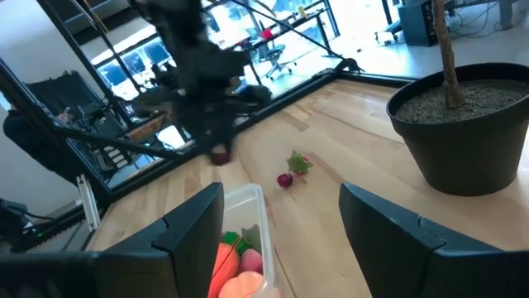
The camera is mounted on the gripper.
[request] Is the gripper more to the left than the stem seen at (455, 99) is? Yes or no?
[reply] Yes.
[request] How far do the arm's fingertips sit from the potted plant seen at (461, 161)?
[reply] Approx. 8.4 in.
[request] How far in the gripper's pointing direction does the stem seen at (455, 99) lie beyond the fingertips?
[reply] Approx. 6.3 in.
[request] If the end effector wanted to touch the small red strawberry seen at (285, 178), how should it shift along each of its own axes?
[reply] 0.9 in to the right, 5.2 in down and 11.0 in forward.
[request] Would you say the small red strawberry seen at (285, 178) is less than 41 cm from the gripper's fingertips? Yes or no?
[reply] Yes.
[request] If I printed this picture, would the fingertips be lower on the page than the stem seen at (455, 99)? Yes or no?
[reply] Yes.
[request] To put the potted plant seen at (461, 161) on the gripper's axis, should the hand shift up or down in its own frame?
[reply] Down.
